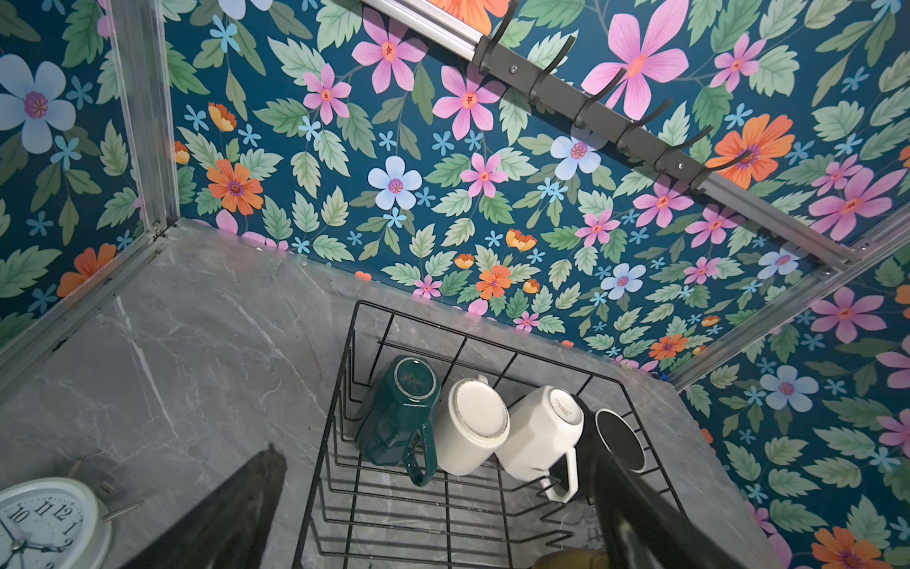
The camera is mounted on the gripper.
Q1. Suppose the white alarm clock gets towed away from the black mug seen at (x=608, y=433). Which side of the white alarm clock is at the back, left or right?
A1. right

Q2. The arm nudges the black mug seen at (x=608, y=433) directly toward the teal mug seen at (x=403, y=398). In which image direction does the black mug seen at (x=608, y=433) move, left or right?
A2. left

Q3. If a person looks straight into the lens, is the white mug seen at (x=548, y=417) on their left side relative to the teal mug seen at (x=403, y=398)?
A3. yes

Q4. Suppose scene points in front of the lens get negative z values. Which object's z is the maximum of the two, the white alarm clock or the white mug seen at (x=548, y=417)?
A4. the white alarm clock

Q5. If a depth map placed the white alarm clock at the distance where the black mug seen at (x=608, y=433) really is, would the mapped distance for the white alarm clock be too low or too high?
A5. too high

Q6. If the robot visits the white mug seen at (x=548, y=417) first and then the white alarm clock, which way does it travel between them, left or right?
A6. left

